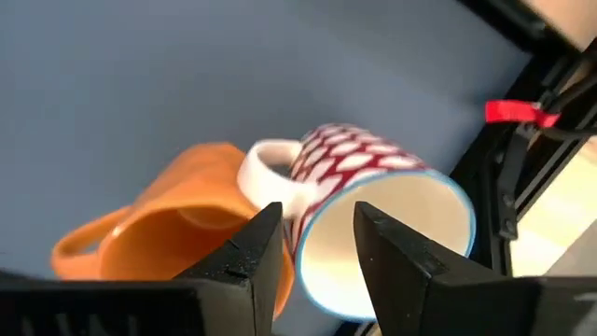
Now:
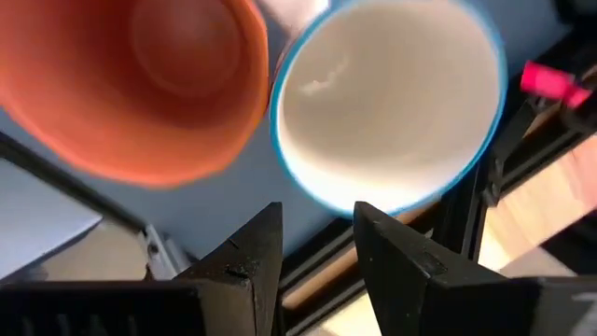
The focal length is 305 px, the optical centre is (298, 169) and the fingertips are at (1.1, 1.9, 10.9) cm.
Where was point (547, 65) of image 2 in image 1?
[508, 99]
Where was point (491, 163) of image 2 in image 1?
[499, 200]
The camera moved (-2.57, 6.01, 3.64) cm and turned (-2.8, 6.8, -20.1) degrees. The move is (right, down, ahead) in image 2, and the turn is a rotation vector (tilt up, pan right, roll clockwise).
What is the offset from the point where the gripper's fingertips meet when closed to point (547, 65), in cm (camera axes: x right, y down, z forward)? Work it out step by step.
In image 1: (508, 99)
Lens distortion: small
Without the rotation = (508, 99) rotated by (2.8, -6.8, 20.1) degrees = (473, 155)
Parallax in y = 155 - 65 = 90 px
Pixels from centre = 155 - 169 = -14 px
Depth = (focal length * move down - pixels from centre * move ahead) / parallax = (305 * 6.01 - (-14) * 3.64) / 90 = (1833.05 - (-50.96)) / 90 = 1884.01 / 90 = 20.9 cm
Right of the camera ≈ 17.3 cm
Down from the camera ≈ -7.2 cm
From the fingertips = (right, down, depth) - fingertips = (17.3, -7.2, 20.9) - (1.1, 1.9, 10.9) = (16.2, -9.1, 10.0) cm
Between the fingers? no
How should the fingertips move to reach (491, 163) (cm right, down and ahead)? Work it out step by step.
In image 1: (499, 200)
Lens distortion: small
Without the rotation = (499, 200) rotated by (2.8, -6.8, 20.1) degrees = (432, 240)
Parallax in y = 240 - 163 = 77 px
Pixels from centre = 240 - 169 = 71 px
Depth = (focal length * move down - pixels from centre * move ahead) / parallax = (305 * 6.01 - 71 * 3.64) / 77 = (1833.05 - 258.44) / 77 = 1574.61 / 77 = 20.4 cm
Right of the camera = (x - centre x) * depth / focal length = (491 - 298) * 20.4 / 305 = 12.9 cm
Down from the camera = (y - centre y) * depth / focal length = (163 - 169) * 20.4 / 305 = -0.4 cm
From the fingertips = (right, down, depth) - fingertips = (12.9, -0.4, 20.4) - (1.1, 1.9, 10.9) = (11.8, -2.3, 9.5) cm
Between the fingers? no
